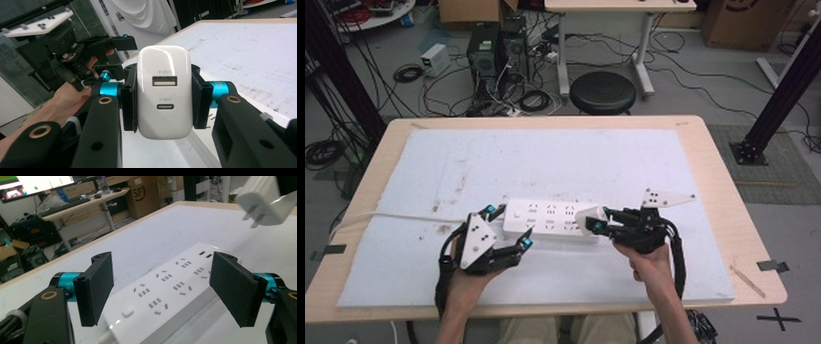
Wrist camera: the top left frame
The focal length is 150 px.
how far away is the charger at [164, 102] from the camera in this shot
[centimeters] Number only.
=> 9.5
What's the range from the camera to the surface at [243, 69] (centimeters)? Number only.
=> 29.0
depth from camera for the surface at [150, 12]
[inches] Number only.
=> 65.3
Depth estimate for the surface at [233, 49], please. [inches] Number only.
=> 14.4
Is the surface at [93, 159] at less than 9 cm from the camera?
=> yes
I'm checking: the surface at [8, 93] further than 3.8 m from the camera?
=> no
